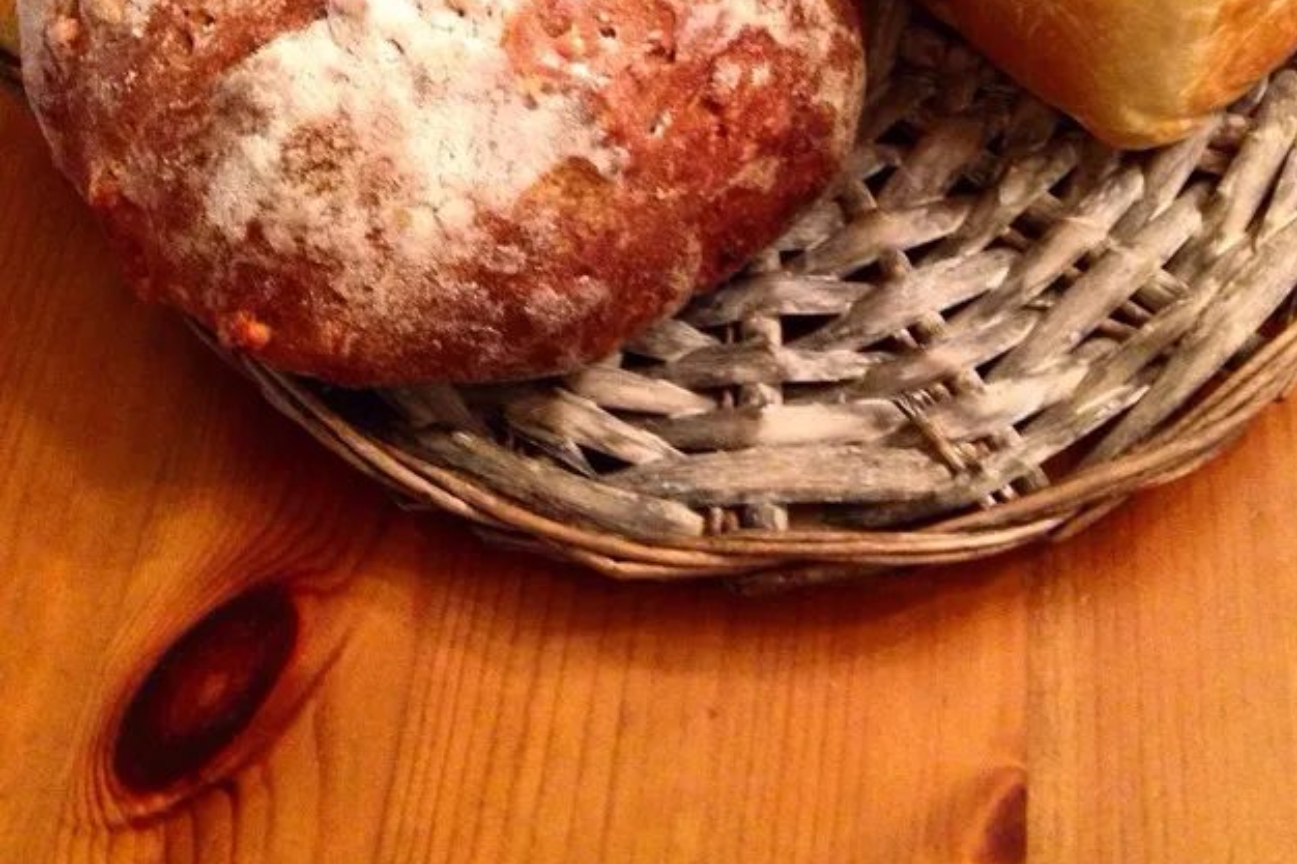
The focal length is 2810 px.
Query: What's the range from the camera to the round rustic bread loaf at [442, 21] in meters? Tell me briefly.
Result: Close to 0.528m.
